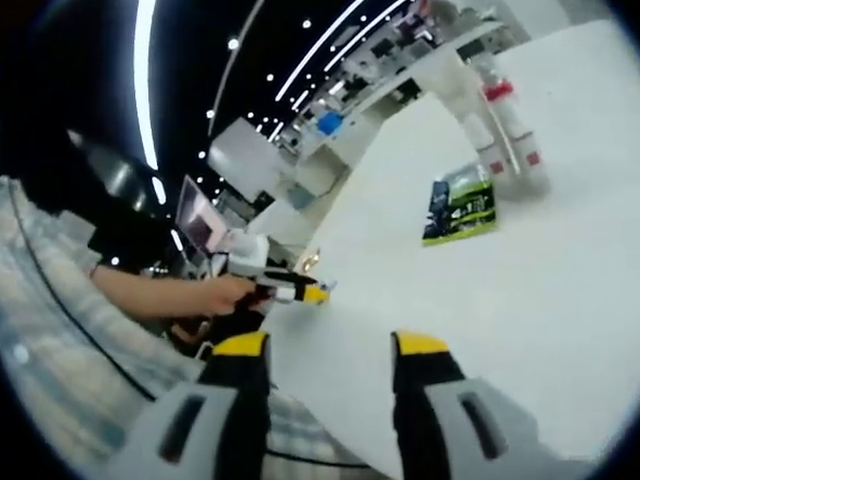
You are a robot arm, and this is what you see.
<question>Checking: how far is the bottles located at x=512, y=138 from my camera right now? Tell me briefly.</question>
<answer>14.7 cm, roughly.</answer>
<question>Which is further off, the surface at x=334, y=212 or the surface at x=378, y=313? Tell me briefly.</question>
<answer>It's the surface at x=334, y=212.</answer>
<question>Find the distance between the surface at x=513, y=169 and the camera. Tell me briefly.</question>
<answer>Maybe 17.5 cm.</answer>
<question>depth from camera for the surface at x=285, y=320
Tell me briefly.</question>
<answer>47.8 cm from the camera.</answer>
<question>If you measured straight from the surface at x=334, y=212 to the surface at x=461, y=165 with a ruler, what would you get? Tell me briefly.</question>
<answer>approx 42.1 cm</answer>
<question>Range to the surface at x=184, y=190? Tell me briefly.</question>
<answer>About 63.1 cm.</answer>
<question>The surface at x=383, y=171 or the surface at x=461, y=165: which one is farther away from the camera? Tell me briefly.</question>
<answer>The surface at x=383, y=171 is more distant.</answer>
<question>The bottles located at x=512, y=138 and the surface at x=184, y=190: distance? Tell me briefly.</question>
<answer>It comes to 80.0 cm.</answer>
